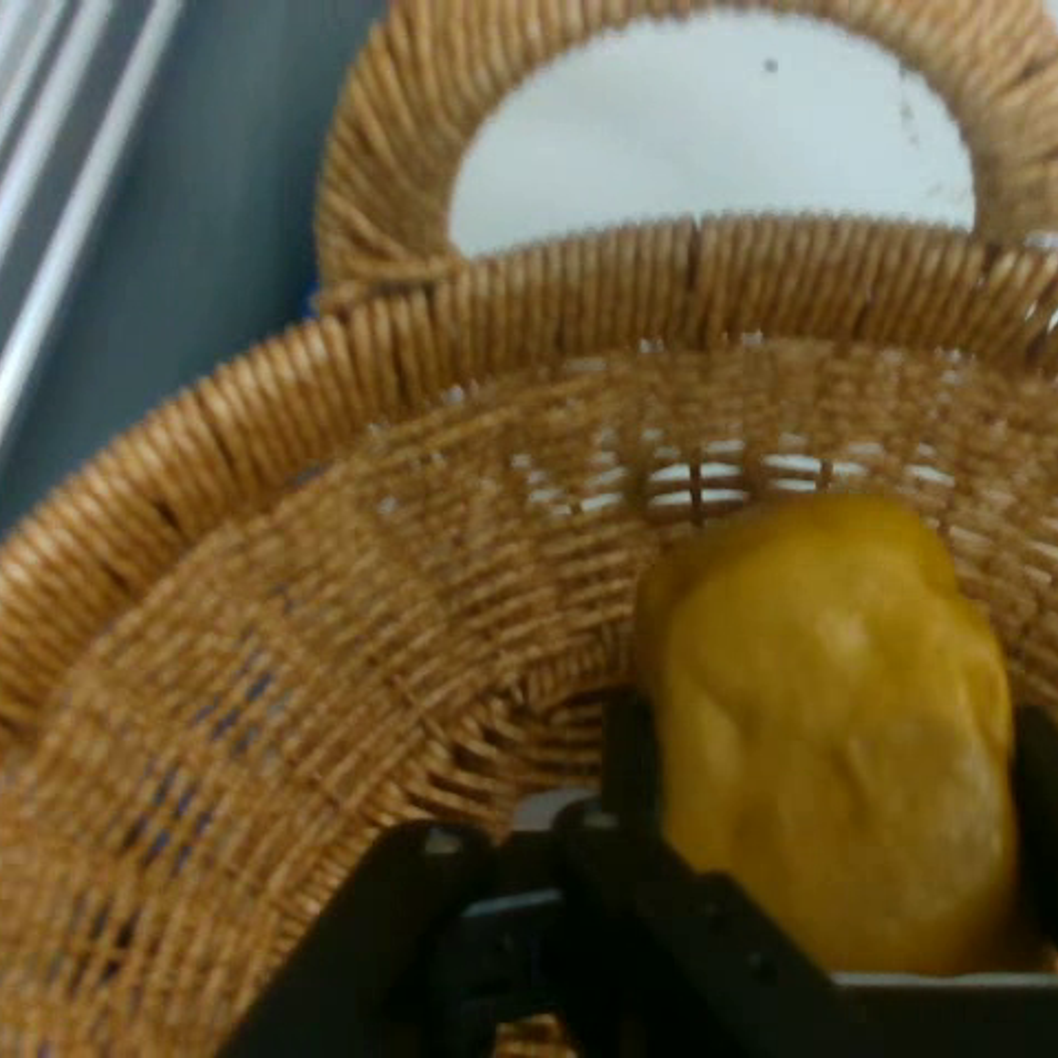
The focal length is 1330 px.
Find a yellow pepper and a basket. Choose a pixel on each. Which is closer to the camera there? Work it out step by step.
Yellow pepper: pixel (825, 677), depth ~ 15.9 cm
Basket: pixel (320, 616), depth ~ 21.6 cm
Comparison: 15.9 < 21.6
Closer to the camera: yellow pepper
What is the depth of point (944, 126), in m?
0.297
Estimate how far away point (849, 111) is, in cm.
30.1
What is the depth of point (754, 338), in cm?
19.9
